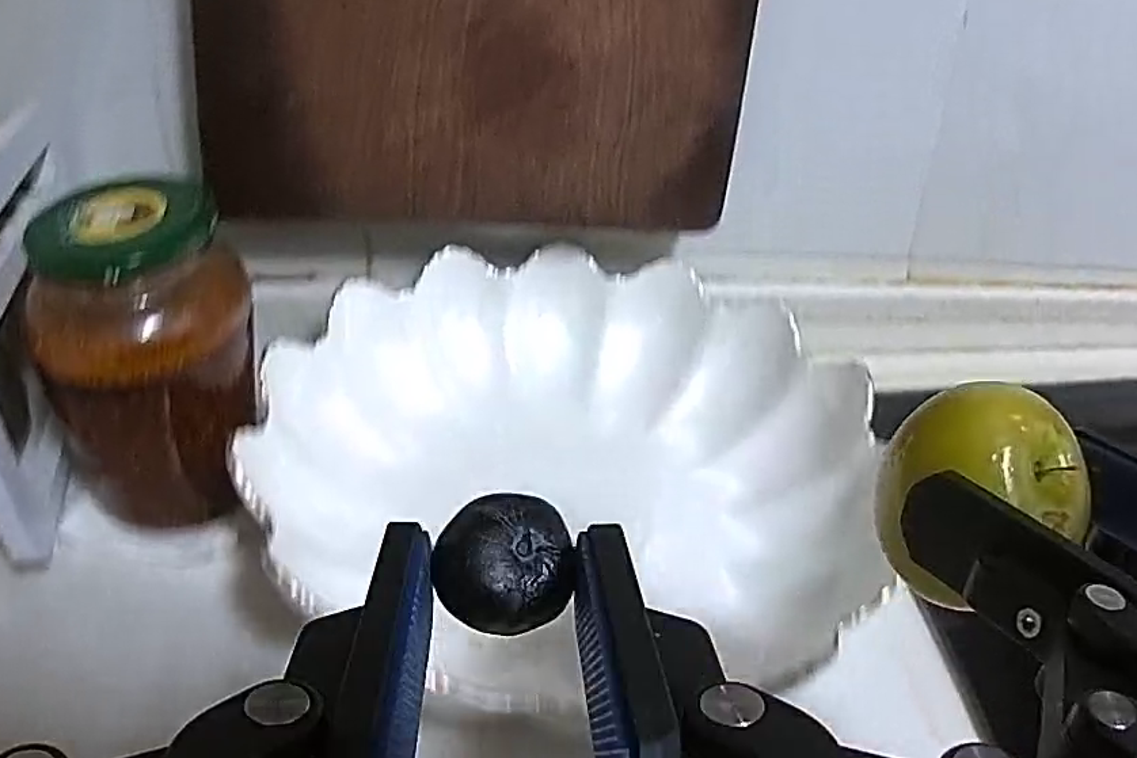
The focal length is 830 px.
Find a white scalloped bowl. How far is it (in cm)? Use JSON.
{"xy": [647, 364], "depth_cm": 44.5}
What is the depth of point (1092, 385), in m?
0.473
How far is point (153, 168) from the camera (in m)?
0.420
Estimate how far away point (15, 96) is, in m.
0.387
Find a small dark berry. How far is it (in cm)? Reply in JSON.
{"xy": [504, 562], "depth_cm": 11.6}
